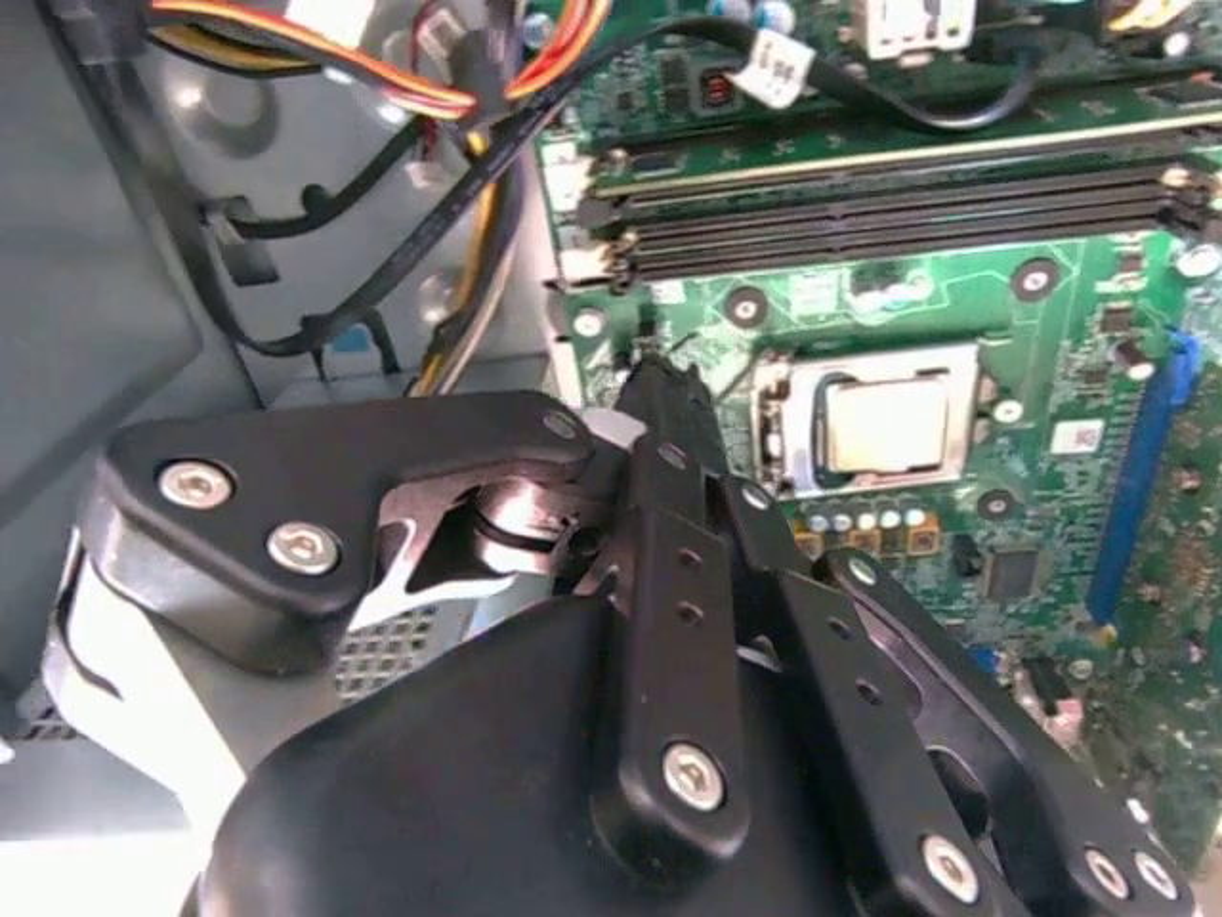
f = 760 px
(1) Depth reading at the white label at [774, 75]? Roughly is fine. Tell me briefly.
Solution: Maybe 16 cm.
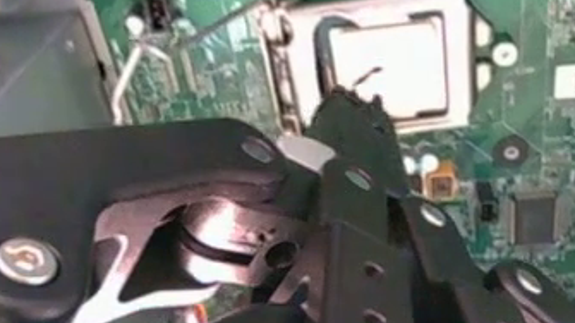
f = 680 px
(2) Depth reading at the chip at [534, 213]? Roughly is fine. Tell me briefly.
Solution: Maybe 24 cm.
